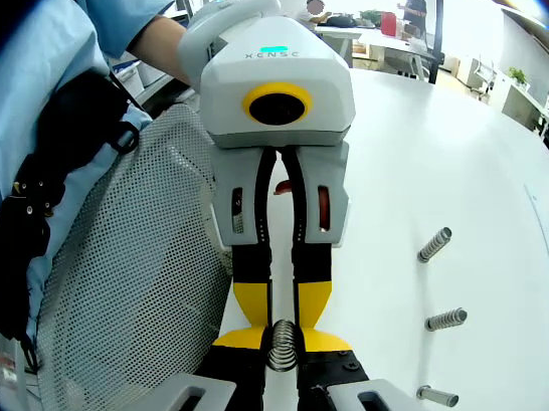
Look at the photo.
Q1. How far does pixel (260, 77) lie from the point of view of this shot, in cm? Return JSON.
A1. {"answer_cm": 6.7}

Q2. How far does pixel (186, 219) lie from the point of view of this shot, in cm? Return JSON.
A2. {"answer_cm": 23.4}

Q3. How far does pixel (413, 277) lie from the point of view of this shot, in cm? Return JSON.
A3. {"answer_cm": 18.8}

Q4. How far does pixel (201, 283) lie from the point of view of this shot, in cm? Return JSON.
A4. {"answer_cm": 23.2}

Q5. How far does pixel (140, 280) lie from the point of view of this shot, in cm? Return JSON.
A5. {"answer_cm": 17.8}

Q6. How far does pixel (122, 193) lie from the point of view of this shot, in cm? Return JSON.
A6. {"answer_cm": 17.6}

